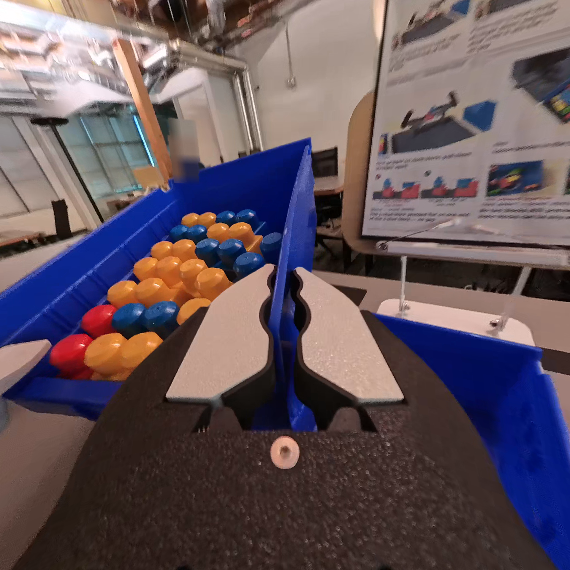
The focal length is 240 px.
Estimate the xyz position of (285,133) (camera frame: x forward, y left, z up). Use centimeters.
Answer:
(465.9, -0.9, 294.7)

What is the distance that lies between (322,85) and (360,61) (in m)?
0.641

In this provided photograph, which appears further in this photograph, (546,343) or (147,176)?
(147,176)

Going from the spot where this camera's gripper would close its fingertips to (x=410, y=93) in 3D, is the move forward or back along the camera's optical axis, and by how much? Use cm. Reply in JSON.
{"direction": "forward", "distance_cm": 17.1}

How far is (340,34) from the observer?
11.638 ft

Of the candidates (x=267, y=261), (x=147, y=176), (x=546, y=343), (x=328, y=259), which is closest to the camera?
(x=267, y=261)

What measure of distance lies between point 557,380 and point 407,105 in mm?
408

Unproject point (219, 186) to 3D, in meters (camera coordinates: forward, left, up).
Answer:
(0.334, 0.091, 0.137)

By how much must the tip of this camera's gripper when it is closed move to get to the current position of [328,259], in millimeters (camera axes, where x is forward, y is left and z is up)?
(2298, -447, 248)

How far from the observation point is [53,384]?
6.04 inches

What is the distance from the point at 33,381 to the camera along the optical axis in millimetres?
161

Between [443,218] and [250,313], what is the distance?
0.331 m

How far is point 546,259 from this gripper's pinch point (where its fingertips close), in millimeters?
302

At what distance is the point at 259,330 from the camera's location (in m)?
0.084

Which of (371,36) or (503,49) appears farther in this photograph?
(371,36)

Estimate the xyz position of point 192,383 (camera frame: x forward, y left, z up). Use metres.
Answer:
(0.067, 0.026, -0.028)

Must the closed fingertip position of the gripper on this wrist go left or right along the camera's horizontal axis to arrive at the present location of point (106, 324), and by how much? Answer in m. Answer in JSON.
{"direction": "left", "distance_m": 0.145}

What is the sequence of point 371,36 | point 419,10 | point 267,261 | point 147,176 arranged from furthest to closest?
point 371,36 → point 147,176 → point 419,10 → point 267,261

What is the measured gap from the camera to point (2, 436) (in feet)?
1.198

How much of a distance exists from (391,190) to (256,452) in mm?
377

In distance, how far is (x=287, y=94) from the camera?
430.8cm

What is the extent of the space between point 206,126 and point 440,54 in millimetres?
5805

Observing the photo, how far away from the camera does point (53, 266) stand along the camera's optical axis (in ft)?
0.639

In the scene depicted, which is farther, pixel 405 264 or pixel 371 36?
pixel 371 36

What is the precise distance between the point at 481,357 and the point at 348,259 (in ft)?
6.584

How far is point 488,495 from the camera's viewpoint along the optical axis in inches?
1.85

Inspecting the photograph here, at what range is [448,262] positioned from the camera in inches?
79.28
